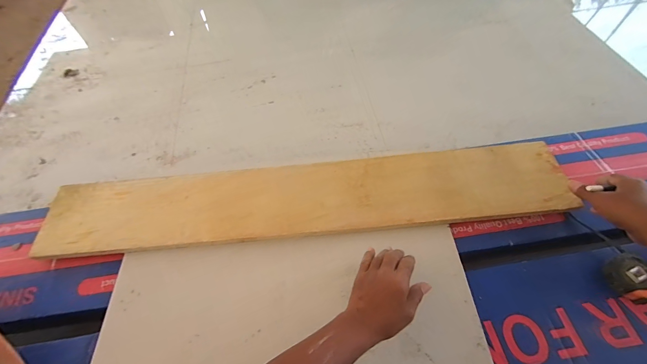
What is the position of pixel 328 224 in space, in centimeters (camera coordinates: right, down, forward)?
(1.0, 7.8, 52.9)

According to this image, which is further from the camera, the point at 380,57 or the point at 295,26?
the point at 295,26

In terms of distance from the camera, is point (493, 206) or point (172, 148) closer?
point (493, 206)

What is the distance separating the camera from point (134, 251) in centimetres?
52.8

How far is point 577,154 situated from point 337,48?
0.803 meters

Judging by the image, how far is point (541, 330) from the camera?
17.69 inches

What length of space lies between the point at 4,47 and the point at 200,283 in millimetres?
1451

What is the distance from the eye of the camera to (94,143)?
86.9 centimetres

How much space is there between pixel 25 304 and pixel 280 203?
465 mm

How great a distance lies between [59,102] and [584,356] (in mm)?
1457

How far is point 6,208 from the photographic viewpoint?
29.26 inches

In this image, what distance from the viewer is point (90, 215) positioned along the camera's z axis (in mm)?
562

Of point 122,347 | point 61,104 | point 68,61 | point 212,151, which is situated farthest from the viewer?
point 68,61

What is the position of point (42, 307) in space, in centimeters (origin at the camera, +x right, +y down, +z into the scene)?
(-48.0, 21.5, 49.9)

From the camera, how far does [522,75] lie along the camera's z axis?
99.5 centimetres

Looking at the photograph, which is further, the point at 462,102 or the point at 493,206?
the point at 462,102

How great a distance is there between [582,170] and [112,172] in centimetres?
112.7

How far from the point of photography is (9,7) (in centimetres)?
136.2

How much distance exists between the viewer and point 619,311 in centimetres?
45.5

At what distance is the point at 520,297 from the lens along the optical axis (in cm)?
47.4

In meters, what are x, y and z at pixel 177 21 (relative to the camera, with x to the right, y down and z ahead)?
(-0.612, -0.672, 1.218)

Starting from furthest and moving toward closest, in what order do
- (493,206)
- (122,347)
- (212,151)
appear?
(212,151)
(493,206)
(122,347)

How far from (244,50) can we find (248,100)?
0.282 meters
